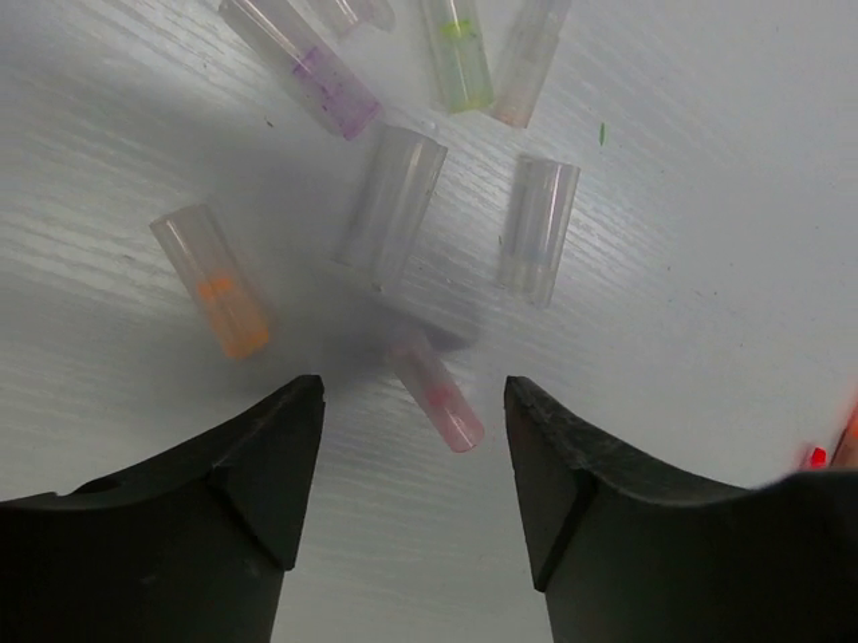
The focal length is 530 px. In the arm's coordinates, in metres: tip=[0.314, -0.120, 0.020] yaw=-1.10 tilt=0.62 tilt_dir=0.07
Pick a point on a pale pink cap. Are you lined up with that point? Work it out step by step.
Pale pink cap: pixel (412, 358)
Where the gripper would land, going straight down: (404, 372)
Error right in the image: about 0.003 m
Error up in the image: about 0.004 m
Image right, in the arm's axes = (cos(yaw), sin(yaw)) = (cos(-1.10), sin(-1.10)) = (0.454, -0.891)
Image up, in the arm's axes = (-sin(yaw), cos(yaw)) = (0.891, 0.454)
Move = error right * image right + error up * image up = 0.003 * (0.454, -0.891) + 0.004 * (0.891, 0.454) = (0.005, -0.001) m
Goal = tip + move = (0.314, -0.120) + (0.005, -0.001) = (0.319, -0.121) m
Length of the move = sqrt(0.005^2 + (-0.001)^2) = 0.005 m
Lined up (within 0.02 m)? 0.005 < 0.02, so yes
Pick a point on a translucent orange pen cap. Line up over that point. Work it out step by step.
Translucent orange pen cap: pixel (192, 240)
Where the gripper would land, going straight down: (404, 372)
Error right in the image: about -0.053 m
Error up in the image: about 0.043 m
Image right, in the arm's axes = (cos(yaw), sin(yaw)) = (cos(-1.10), sin(-1.10)) = (0.454, -0.891)
Image up, in the arm's axes = (-sin(yaw), cos(yaw)) = (0.891, 0.454)
Move = error right * image right + error up * image up = -0.053 * (0.454, -0.891) + 0.043 * (0.891, 0.454) = (0.014, 0.067) m
Goal = tip + move = (0.314, -0.120) + (0.014, 0.067) = (0.328, -0.053) m
Length of the move = sqrt(0.014^2 + 0.067^2) = 0.068 m
Lined up before the move (within 0.02 m)? 0.068 >= 0.02, so no
